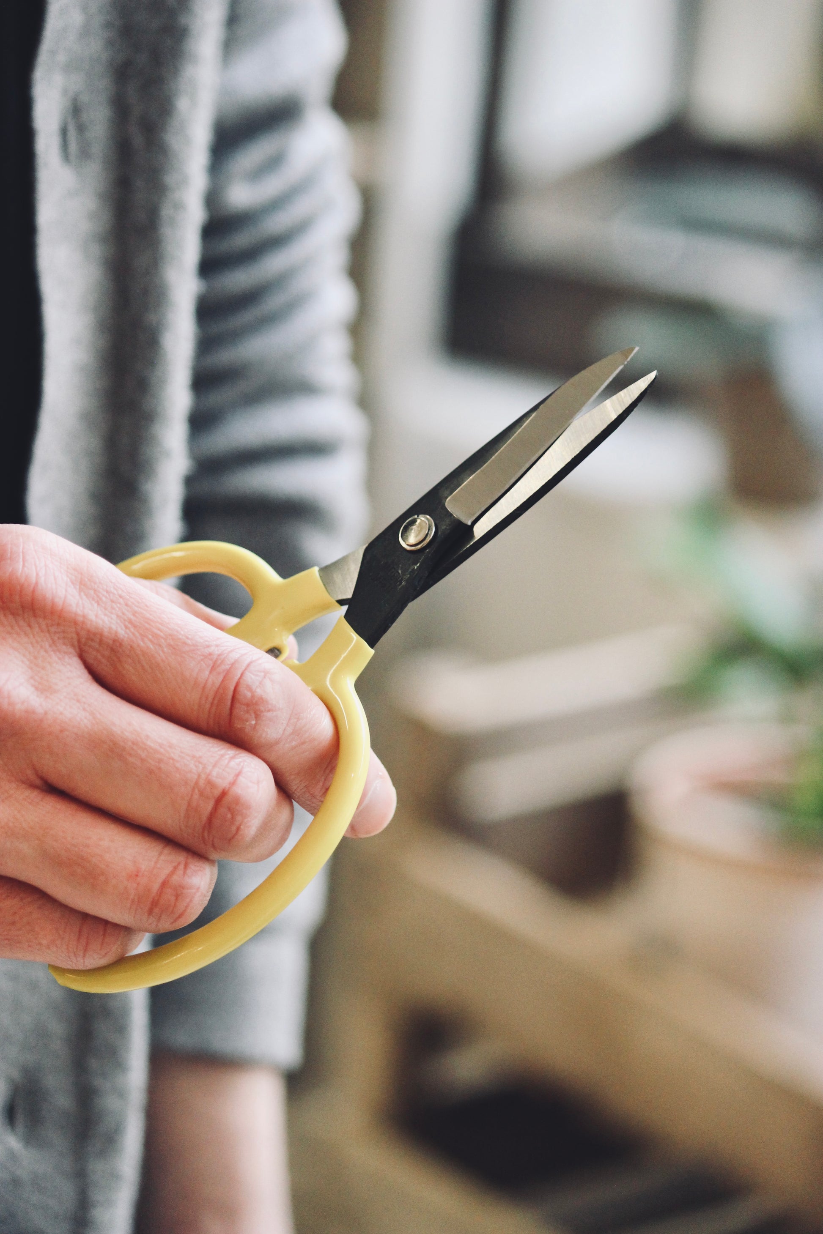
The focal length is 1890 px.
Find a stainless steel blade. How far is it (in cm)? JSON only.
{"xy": [534, 438], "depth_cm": 35.9}
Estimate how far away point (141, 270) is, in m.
0.399
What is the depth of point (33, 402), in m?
0.390
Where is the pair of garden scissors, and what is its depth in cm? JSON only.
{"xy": [366, 623], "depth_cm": 35.6}
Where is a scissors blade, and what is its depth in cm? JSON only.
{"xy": [452, 537], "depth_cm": 36.1}
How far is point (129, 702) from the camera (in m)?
0.323
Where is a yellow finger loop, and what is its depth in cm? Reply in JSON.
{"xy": [342, 792], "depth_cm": 32.5}
